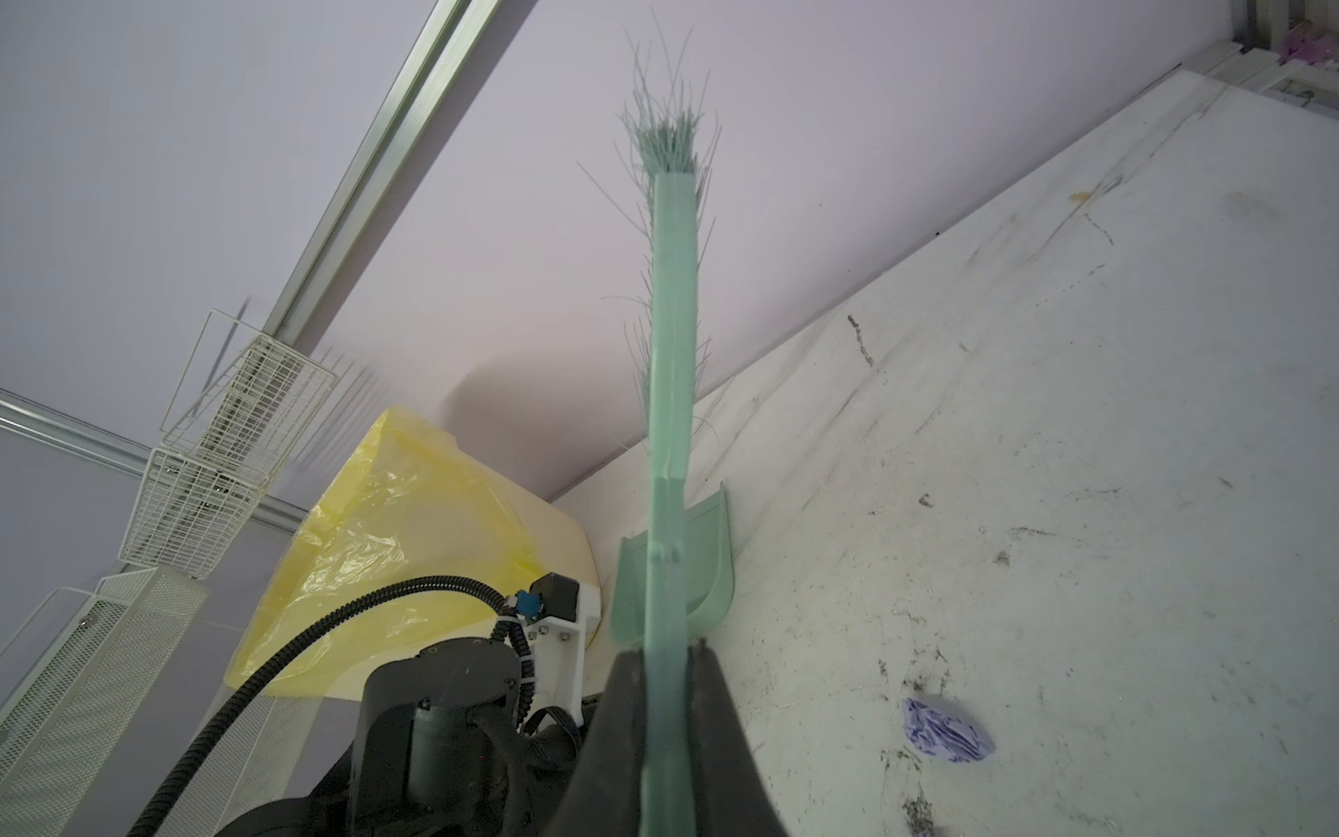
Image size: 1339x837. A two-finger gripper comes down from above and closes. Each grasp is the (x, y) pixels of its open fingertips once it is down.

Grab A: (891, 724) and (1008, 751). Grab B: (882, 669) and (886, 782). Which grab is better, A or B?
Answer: A

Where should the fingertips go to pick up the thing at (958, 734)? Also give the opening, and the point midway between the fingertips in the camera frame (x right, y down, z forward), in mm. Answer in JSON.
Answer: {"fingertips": [[941, 683], [949, 787]], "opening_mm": 46, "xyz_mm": [155, 168, 257]}

